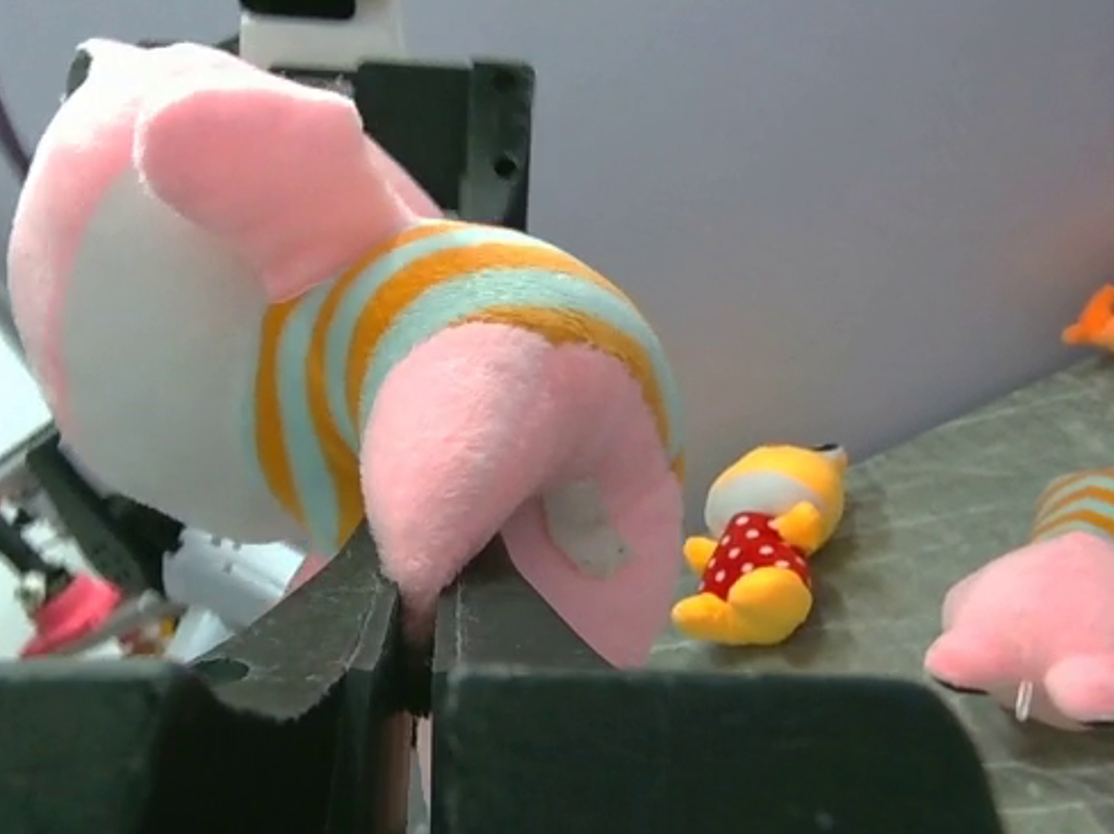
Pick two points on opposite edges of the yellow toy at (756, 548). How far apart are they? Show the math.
Actual span ≈ 16.2 cm
Endpoints: (725, 643), (791, 446)
Apparent span = sqrt((791 - 725)^2 + (643 - 446)^2) = 208 px
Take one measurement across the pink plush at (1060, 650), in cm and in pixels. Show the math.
Actual span ≈ 10.4 cm
Endpoints: (1038, 718), (1098, 536)
Apparent span = sqrt((1098 - 1038)^2 + (718 - 536)^2) = 192 px
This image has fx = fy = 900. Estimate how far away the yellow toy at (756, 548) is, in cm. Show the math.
Depth = focal length * actual span / apparent span = 900 * 16.2 / 208 = 70.1 cm
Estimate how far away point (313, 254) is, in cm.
15.2
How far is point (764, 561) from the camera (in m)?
0.635
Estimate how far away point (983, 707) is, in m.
0.517
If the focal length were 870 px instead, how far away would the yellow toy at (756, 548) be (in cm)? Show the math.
Depth = focal length * actual span / apparent span = 870 * 16.2 / 208 = 67.8 cm
